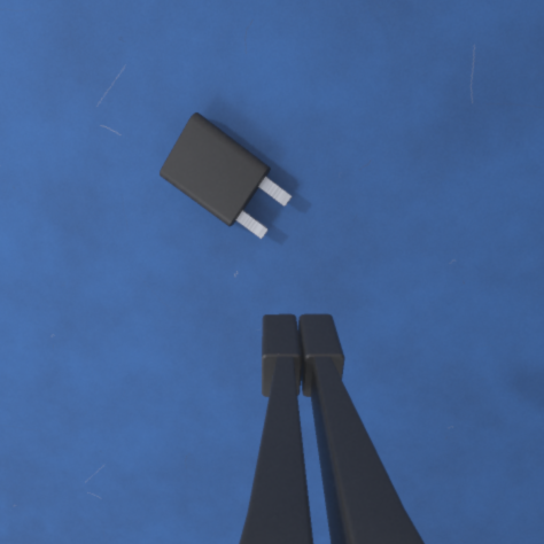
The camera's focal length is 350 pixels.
- The plug located at x=219, y=173 vs the spot at x=156, y=394, which is nearer the lens?
- Comparing the plug located at x=219, y=173 and the spot at x=156, y=394, the smaller distance from the camera belongs to the plug located at x=219, y=173.
- the depth at the spot at x=320, y=173? A rough figure will do.
- The distance from the camera to the spot at x=320, y=173 is 19 cm.
- What is the true 3D distance from the spot at x=156, y=394 to the plug located at x=219, y=173? A rough figure will do.
- The direct distance between the spot at x=156, y=394 and the plug located at x=219, y=173 works out to 16 cm.
- From the camera's point of view, is the spot at x=296, y=127 more than 15 cm away? Yes or no?
- yes
- what depth is the spot at x=378, y=262 at
A rough figure will do.
- Measured from the camera, the spot at x=378, y=262 is 20 cm away.
- Compute the depth of the spot at x=344, y=122 in camera coordinates. A rough figure will do.
- Seen from the camera, the spot at x=344, y=122 lies at a depth of 18 cm.
- Say the depth of the spot at x=68, y=88. A rough figure will do.
- The range from the camera to the spot at x=68, y=88 is 20 cm.
- Depth estimate for the spot at x=203, y=101, please. A rough figure will do.
- From the viewpoint of this photo, the spot at x=203, y=101 is 19 cm away.
